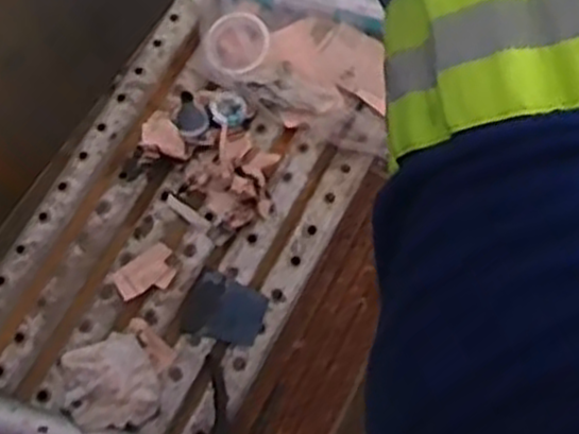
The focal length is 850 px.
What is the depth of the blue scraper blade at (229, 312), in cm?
114.6
